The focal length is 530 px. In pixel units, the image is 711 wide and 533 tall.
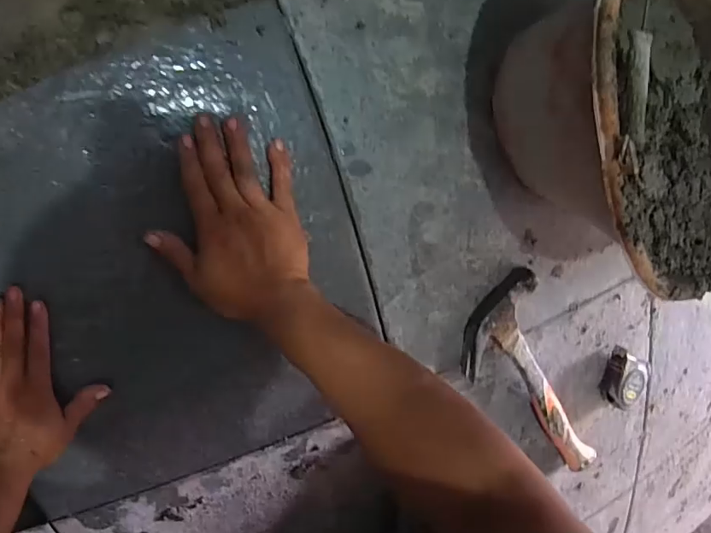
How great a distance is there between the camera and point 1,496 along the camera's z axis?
13.41 inches

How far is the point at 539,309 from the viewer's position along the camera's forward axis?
1.917 feet

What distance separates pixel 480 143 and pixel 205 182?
10.58 inches

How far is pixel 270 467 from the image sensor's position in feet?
1.666

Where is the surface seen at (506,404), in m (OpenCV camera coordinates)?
(0.186, 0.158, 0.599)

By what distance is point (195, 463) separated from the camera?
18.86 inches

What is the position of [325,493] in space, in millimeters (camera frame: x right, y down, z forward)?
(-26, 245, 535)

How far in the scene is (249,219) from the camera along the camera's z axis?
40.9 cm

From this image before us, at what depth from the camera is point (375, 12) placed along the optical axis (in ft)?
1.449

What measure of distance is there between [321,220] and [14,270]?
0.909 feet

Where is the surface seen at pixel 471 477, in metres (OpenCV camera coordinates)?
(0.079, 0.132, 0.315)

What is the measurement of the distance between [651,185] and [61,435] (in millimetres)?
518

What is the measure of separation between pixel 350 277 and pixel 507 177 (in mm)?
197

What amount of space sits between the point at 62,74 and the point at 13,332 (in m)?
0.225

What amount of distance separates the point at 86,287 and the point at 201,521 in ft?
0.928

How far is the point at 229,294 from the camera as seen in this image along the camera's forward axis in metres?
0.403

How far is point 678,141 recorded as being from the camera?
0.364 metres

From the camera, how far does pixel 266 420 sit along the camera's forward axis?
49.5 centimetres

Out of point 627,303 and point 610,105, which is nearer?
point 610,105
